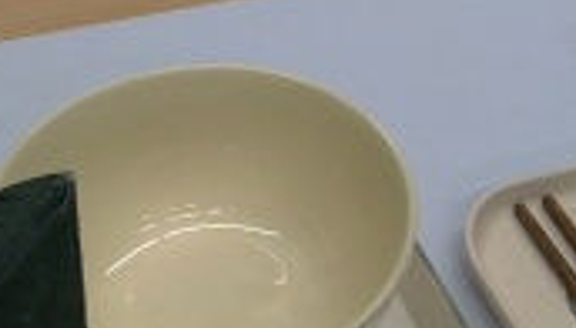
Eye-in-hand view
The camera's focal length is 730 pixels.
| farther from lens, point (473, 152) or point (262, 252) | point (473, 152) |
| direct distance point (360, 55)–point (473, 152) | 80 mm |
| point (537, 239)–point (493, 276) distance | 24 mm |
